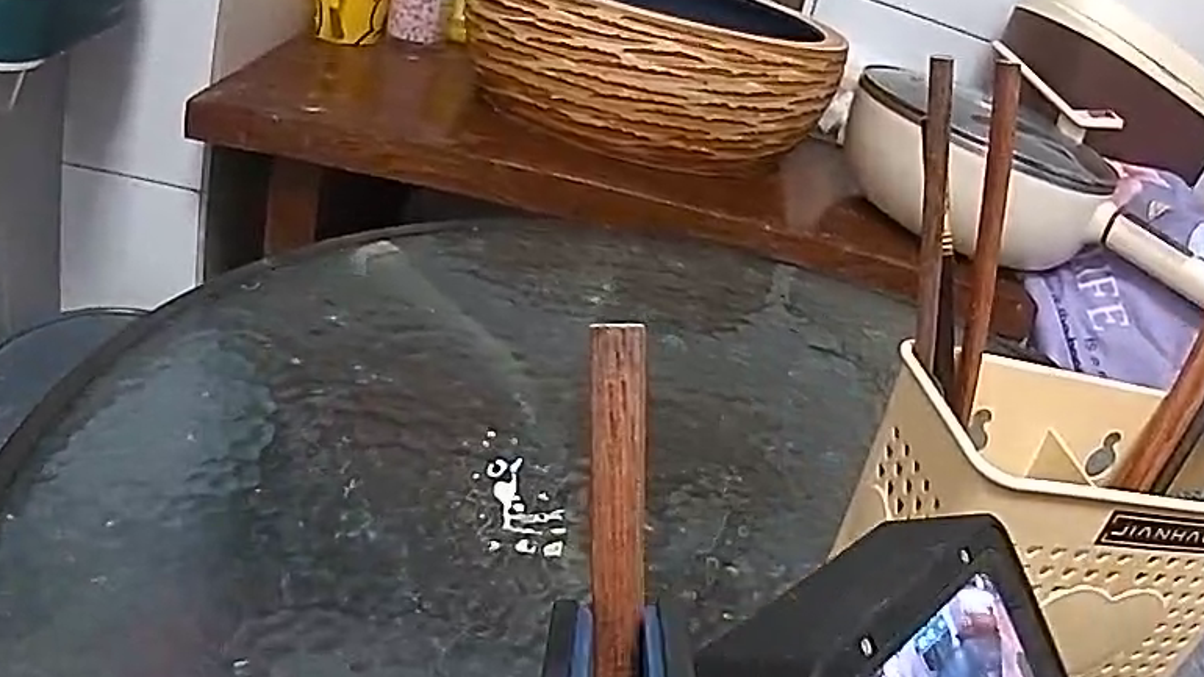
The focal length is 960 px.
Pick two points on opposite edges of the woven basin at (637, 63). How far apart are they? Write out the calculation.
True size ≈ 33.5 cm
Edges: (469, 16), (820, 115)
Apparent size = √((820 - 469)² + (115 - 16)²) = 365 px
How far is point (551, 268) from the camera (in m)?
0.632
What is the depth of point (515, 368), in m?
0.514
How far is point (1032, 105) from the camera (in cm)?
93.2
